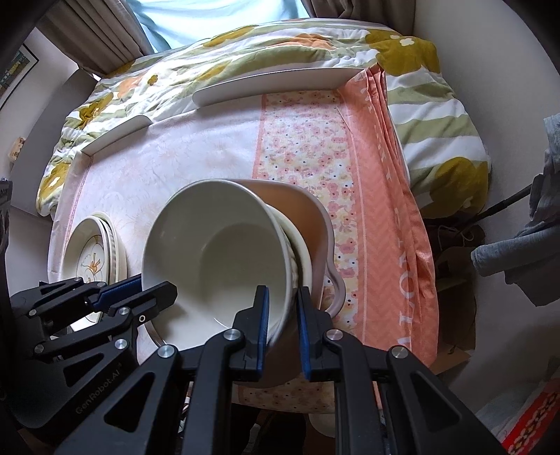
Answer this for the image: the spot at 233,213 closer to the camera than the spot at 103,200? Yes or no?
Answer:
yes
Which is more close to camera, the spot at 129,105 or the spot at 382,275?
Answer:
spot at 382,275
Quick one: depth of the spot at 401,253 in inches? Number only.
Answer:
7.0
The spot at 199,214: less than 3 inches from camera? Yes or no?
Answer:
no
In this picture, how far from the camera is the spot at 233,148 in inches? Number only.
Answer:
9.8
